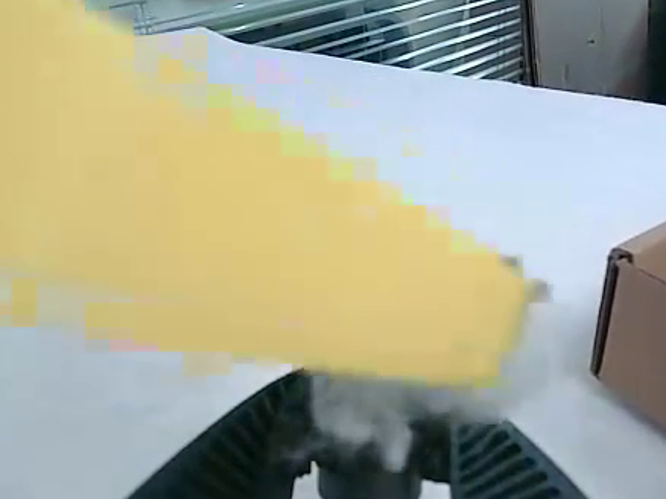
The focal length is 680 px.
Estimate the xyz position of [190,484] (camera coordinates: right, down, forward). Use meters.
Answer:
(-0.020, 0.033, 0.098)

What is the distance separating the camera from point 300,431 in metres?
0.115

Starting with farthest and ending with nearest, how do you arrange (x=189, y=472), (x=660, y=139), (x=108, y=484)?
(x=660, y=139) → (x=108, y=484) → (x=189, y=472)

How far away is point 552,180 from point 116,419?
21.7 centimetres

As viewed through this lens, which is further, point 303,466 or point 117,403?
point 117,403

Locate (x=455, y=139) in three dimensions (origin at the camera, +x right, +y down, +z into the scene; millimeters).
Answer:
(66, -59, 366)

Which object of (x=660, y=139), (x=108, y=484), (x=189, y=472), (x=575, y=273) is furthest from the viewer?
(x=660, y=139)

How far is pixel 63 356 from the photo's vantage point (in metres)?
0.226

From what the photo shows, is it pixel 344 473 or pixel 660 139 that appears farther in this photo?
pixel 660 139

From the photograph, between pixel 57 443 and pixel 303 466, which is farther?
pixel 57 443

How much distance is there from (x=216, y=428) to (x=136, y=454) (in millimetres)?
88

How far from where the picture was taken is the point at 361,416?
0.371 feet

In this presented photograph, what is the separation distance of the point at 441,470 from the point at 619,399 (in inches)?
3.96

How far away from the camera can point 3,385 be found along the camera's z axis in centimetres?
21.6

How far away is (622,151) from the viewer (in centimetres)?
33.8

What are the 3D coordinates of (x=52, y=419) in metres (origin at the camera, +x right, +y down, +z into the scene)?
(-0.080, 0.049, 0.202)

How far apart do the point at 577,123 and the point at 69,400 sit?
290 mm

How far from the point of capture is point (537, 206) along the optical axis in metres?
0.295

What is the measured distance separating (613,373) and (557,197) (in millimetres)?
136

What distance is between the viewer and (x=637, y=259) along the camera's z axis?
0.171 m

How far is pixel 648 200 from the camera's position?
292 mm

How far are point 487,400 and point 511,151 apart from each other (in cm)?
25.7

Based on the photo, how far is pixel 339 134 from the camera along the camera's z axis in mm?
386
